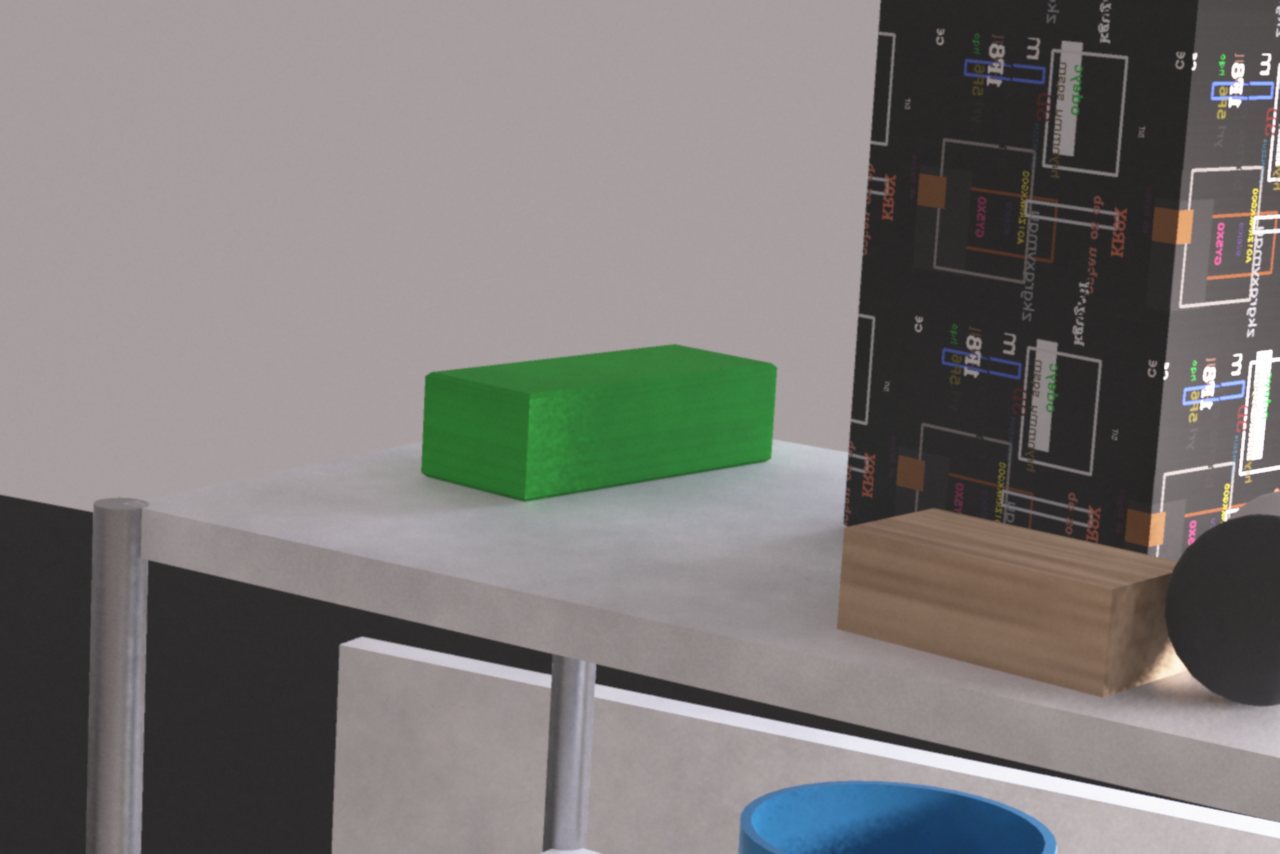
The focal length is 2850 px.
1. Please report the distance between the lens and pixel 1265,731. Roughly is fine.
62 centimeters
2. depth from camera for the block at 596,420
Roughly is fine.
82 centimeters
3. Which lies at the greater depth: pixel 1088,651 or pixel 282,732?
pixel 282,732
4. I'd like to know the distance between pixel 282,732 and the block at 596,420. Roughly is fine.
428 centimeters
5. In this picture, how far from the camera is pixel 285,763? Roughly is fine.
485 centimeters
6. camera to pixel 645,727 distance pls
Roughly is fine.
136 centimeters
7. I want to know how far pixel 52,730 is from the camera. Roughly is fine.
496 centimeters
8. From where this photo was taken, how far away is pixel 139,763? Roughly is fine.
79 centimeters
